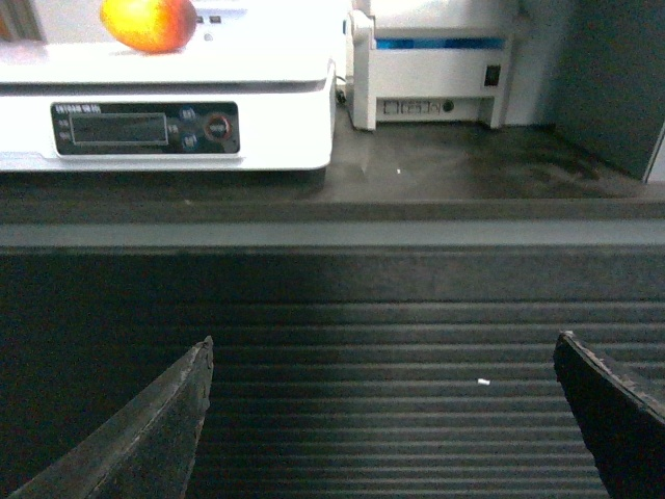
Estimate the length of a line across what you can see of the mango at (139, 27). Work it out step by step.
Physical size ≈ 8.2 cm
Endpoints: (105, 27), (195, 27)
Apparent size = 195 - 105 = 90 px
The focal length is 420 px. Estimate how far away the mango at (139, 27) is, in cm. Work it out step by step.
Depth = focal length × physical size / apparent size = 420 × 8.2 / 90 = 38.3 cm
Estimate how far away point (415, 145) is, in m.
0.434
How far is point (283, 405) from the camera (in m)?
0.390
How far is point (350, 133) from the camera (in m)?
0.473
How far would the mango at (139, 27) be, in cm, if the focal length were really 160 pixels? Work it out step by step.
Depth = focal length × physical size / apparent size = 160 × 8.2 / 90 = 14.6 cm
